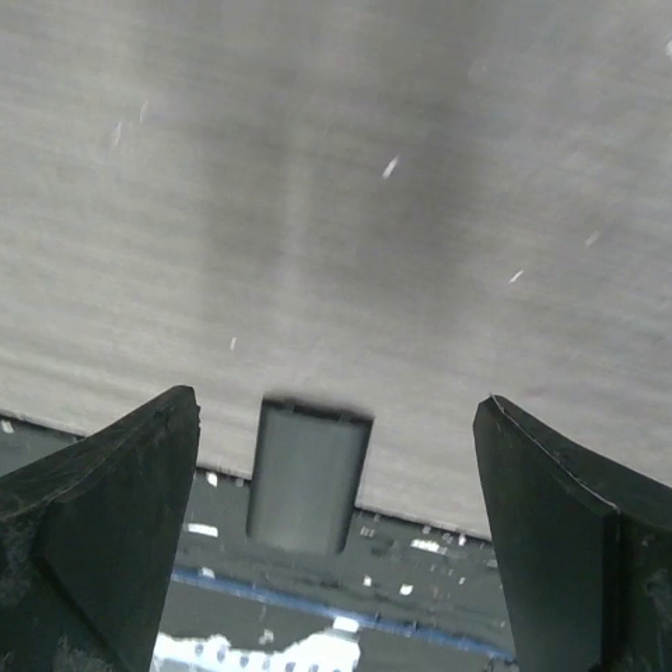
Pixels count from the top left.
Jaw opening for the flat black cover, in centimetres? Roughly is fine. Leave out the unit. -> 4
what is distance of the flat black cover to the camera
(Unit: centimetres) Roughly is fine. Leave out the unit. -> 22
